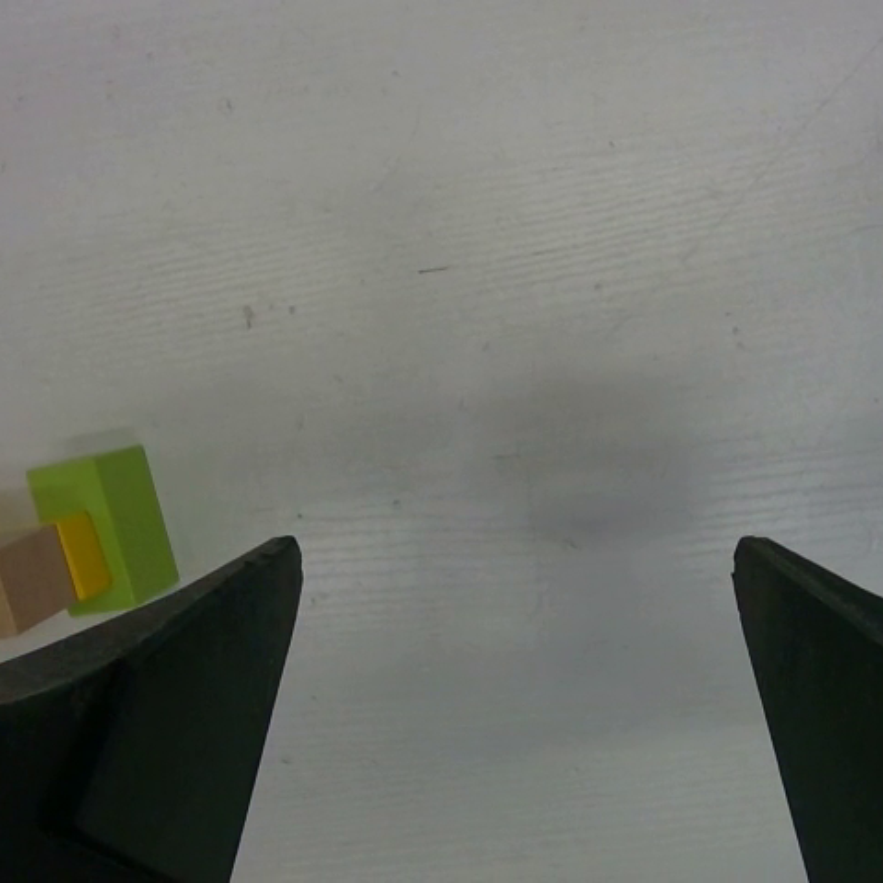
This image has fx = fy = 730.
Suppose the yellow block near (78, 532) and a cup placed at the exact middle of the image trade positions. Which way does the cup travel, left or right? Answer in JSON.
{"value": "left"}
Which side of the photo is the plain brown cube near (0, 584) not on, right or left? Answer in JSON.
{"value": "right"}
